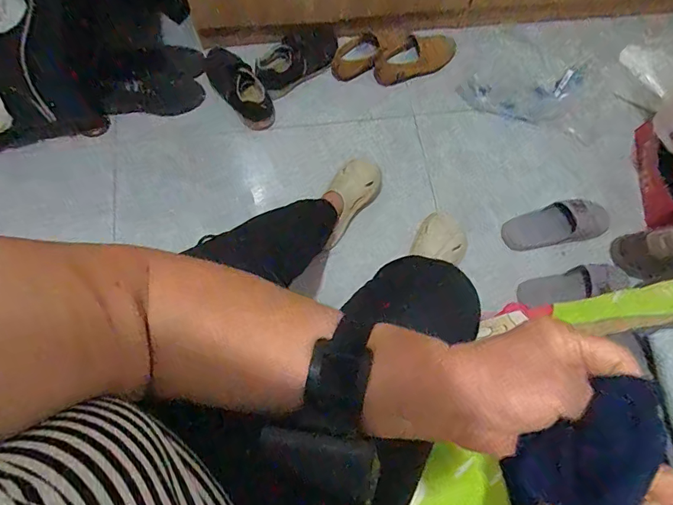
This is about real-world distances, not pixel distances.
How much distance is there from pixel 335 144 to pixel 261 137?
0.673 ft

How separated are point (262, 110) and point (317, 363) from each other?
3.464 ft

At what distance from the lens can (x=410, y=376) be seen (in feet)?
0.833

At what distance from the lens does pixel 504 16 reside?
50.80 inches

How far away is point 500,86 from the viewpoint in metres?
1.225

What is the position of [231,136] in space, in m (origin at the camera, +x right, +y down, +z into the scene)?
(-0.277, -0.305, 1.180)

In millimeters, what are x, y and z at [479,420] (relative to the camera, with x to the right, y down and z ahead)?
(80, 94, 250)

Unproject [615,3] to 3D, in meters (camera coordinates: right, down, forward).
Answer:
(0.764, -0.683, 1.228)

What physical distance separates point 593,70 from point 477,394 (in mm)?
1359

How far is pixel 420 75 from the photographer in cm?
126.0

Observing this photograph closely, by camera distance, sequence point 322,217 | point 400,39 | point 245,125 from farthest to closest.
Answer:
point 400,39 → point 245,125 → point 322,217

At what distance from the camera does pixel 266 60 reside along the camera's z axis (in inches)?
47.39

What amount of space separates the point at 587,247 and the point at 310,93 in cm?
83.4

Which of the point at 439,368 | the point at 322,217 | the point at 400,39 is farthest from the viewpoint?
the point at 400,39

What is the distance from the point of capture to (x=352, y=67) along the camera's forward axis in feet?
4.220

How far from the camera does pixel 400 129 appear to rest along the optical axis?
4.079ft

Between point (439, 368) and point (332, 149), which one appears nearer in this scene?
point (439, 368)

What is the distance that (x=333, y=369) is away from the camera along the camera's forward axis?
10.44 inches

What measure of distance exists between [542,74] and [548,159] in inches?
9.04

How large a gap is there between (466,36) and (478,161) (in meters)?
0.367

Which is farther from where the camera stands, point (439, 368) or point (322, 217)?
point (322, 217)

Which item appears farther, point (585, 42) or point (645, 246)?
point (585, 42)

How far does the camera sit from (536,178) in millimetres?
1286
